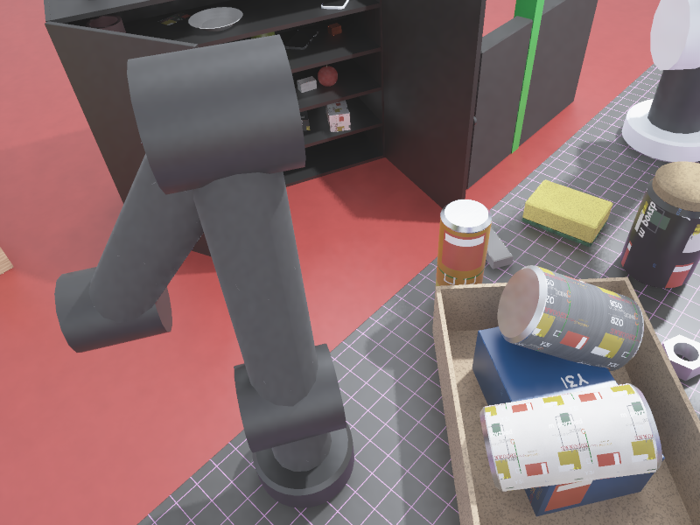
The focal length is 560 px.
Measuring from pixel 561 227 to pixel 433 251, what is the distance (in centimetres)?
95.0

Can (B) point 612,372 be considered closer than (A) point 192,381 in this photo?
Yes

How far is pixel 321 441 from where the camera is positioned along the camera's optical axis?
482mm

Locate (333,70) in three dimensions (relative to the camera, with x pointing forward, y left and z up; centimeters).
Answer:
(183.7, 5.3, 63.1)

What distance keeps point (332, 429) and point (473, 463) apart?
0.531 feet

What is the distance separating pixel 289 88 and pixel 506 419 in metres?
0.302

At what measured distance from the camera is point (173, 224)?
345 millimetres

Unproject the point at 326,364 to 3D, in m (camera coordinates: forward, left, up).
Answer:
(0.439, 0.018, -0.080)

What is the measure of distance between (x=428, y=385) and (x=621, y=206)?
0.405 metres

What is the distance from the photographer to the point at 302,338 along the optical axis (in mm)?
395

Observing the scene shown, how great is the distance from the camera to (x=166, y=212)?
33.6 cm

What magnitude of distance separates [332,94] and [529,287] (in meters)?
1.472

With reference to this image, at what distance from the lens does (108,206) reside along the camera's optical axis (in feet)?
6.354

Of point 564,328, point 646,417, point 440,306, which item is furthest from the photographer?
point 440,306

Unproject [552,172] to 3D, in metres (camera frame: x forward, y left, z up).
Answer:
(0.842, -0.305, 0.135)

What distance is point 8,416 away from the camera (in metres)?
1.363

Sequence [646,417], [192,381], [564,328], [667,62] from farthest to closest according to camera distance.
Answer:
[192,381] → [667,62] → [564,328] → [646,417]

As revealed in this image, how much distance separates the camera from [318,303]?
156.2 centimetres

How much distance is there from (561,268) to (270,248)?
1.584ft

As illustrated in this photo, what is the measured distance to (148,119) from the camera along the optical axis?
0.265 m

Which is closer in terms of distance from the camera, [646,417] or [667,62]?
[646,417]

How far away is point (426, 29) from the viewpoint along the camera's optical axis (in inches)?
59.69

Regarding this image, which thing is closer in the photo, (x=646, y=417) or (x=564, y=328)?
(x=646, y=417)
